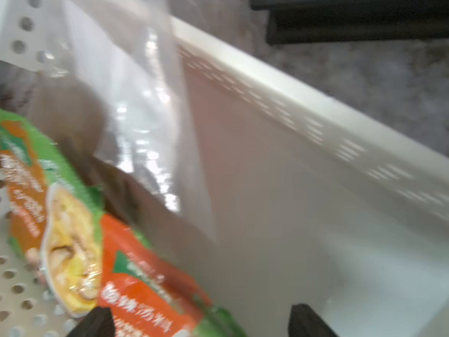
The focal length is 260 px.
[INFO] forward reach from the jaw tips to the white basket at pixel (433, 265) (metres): 0.034
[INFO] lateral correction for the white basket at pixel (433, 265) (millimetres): right 114
